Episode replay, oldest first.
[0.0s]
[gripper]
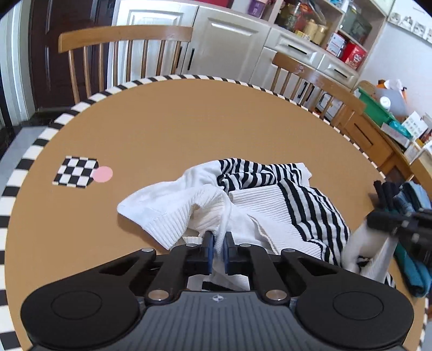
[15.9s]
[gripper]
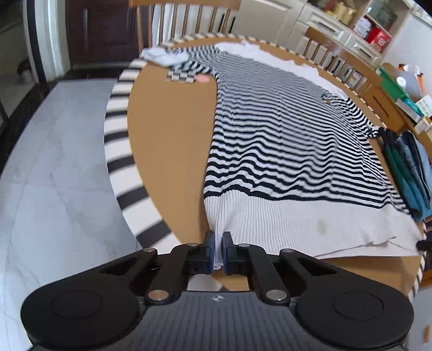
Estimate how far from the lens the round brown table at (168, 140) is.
Close to 24.4 cm.

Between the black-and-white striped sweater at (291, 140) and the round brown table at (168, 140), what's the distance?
I'd say 19.1 cm.

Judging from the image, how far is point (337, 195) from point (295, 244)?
Best guess: 12.9 cm.

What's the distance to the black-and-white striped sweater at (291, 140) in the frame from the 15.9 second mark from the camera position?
Maybe 30.4 cm.

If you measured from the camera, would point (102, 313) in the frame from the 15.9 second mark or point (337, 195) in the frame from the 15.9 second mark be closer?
Point (102, 313) in the frame from the 15.9 second mark is closer to the camera.

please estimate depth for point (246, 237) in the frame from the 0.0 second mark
That's 17.5 cm.

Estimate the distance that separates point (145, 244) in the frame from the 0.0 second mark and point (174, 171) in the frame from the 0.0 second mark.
Estimated: 10.4 cm.

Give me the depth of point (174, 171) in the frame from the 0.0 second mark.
I'd say 24.9 cm.

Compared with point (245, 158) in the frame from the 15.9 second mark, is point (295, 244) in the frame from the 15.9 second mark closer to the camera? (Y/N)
Y

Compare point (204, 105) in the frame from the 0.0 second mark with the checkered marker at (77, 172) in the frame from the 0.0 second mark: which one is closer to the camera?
The checkered marker at (77, 172) in the frame from the 0.0 second mark.

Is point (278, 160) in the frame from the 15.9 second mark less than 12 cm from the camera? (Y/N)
N

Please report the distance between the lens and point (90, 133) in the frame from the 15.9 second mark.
Depth: 108.7 cm.

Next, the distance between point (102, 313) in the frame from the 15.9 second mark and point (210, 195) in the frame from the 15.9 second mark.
About 17.2 cm.

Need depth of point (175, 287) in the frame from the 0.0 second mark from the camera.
Roughly 6.4 cm.

